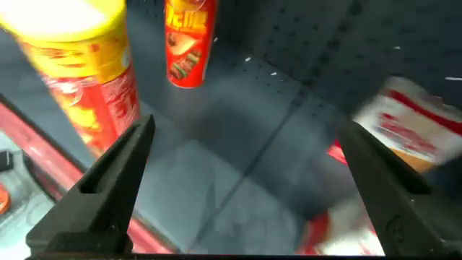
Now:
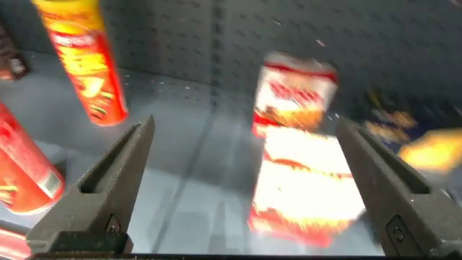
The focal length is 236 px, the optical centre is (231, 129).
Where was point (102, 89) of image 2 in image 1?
[190, 51]
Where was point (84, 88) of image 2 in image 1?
[173, 44]
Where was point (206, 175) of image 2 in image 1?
[265, 181]
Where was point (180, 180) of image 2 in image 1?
[240, 177]
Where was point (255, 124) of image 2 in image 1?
[335, 145]
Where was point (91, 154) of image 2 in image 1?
[158, 114]
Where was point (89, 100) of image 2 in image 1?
[173, 57]
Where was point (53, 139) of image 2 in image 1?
hidden
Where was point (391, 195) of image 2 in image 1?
on the gripper
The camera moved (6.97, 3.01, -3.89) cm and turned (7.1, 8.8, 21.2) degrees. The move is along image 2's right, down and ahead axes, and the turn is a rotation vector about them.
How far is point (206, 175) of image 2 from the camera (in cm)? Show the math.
In image 1: (265, 181)
Lens distortion: small
Without the rotation = (265, 181) rotated by (-7.1, -8.8, -21.2) degrees = (252, 201)
Shift in x = 252 - 206 = 46 px
Pixels from centre = 252 - 231 = 21 px
Depth = (focal length × move right - pixels from centre × move ahead) / shift = (236 × 6.97 - 21 × (-3.89)) / 46 = (1644.92 - (-81.69)) / 46 = 1726.61 / 46 = 37.5 cm
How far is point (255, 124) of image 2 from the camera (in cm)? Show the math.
In image 1: (335, 145)
Lens distortion: small
Without the rotation = (335, 145) rotated by (-7.1, -8.8, -21.2) degrees = (299, 142)
Shift in x = 299 - 255 = 44 px
Pixels from centre = 299 - 231 = 68 px
Depth = (focal length × move right - pixels from centre × move ahead) / shift = (236 × 6.97 - 68 × (-3.89)) / 44 = (1644.92 - (-264.52)) / 44 = 1909.44 / 44 = 43.4 cm
